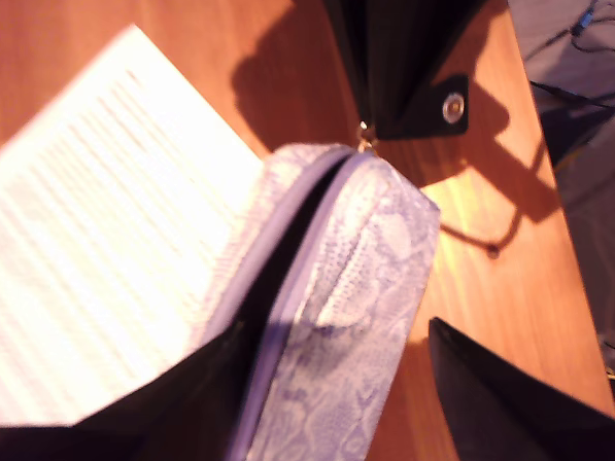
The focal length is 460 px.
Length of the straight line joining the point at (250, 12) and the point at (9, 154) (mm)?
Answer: About 150mm, straight-line.
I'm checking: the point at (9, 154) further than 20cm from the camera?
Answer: Yes
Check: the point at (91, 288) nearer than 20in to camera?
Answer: Yes
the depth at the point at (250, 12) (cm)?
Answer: Its depth is about 24.3cm.
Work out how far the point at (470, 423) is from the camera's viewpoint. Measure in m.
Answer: I'd say 0.101m.
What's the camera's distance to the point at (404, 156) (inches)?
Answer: 8.7in.
